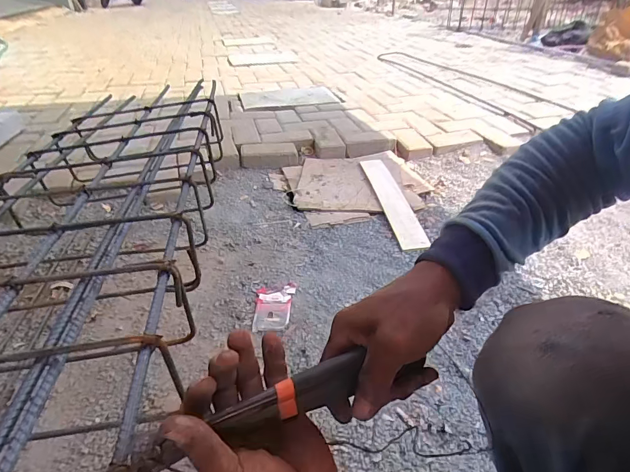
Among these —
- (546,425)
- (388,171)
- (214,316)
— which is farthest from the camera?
(388,171)

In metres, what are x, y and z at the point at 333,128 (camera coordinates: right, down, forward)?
(0.078, -0.450, 1.639)

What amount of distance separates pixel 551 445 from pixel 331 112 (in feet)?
5.63

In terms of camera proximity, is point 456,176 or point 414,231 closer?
point 414,231

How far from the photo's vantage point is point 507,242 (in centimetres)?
32.2

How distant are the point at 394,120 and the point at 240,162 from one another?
0.75m

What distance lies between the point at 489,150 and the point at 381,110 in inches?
23.30

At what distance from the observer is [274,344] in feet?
1.00

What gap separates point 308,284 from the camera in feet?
3.01

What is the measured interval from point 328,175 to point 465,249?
1.11 m

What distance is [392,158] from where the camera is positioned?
146.4cm

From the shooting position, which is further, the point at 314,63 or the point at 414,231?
the point at 314,63

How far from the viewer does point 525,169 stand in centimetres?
33.6

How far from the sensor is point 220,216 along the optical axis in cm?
116.9

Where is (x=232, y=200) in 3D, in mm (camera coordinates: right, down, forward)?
(-260, -113, 1236)

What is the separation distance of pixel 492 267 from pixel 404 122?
1.51 metres

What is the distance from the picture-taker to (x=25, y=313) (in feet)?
2.81

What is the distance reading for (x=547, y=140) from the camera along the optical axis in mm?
345

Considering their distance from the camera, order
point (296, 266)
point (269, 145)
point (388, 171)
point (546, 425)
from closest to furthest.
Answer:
point (546, 425) → point (296, 266) → point (388, 171) → point (269, 145)

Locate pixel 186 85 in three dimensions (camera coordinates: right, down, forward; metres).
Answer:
(-0.704, -0.827, 2.147)

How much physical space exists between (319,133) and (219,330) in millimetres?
1006

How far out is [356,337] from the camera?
296 mm
